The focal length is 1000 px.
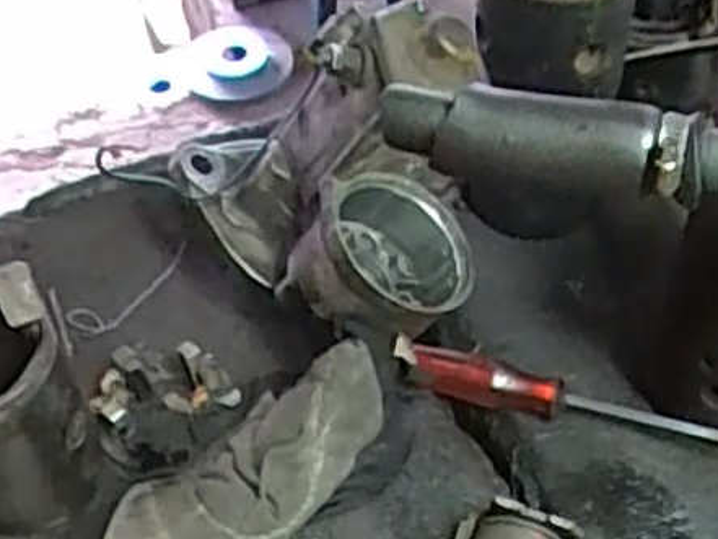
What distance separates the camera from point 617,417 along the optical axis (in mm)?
502

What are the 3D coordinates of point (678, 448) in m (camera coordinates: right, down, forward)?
(0.165, 0.092, 0.497)

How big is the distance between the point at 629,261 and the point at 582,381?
0.075 metres

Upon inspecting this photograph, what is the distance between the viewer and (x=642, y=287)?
0.523 meters

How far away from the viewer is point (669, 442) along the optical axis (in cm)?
49.8

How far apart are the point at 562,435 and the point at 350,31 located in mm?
226

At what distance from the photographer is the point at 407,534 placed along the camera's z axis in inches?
19.37

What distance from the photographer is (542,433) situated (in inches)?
20.12

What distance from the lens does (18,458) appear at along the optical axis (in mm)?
459

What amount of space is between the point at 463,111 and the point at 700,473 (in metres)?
0.269

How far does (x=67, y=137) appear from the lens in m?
2.415

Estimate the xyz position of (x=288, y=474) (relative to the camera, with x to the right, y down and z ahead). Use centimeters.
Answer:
(-3.3, 9.7, 47.2)

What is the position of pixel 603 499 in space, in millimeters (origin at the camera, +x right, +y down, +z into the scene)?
(122, 115, 485)

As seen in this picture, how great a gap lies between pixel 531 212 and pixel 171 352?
221mm

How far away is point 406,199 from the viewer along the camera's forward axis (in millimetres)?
524

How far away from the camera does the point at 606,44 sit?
1.599 feet
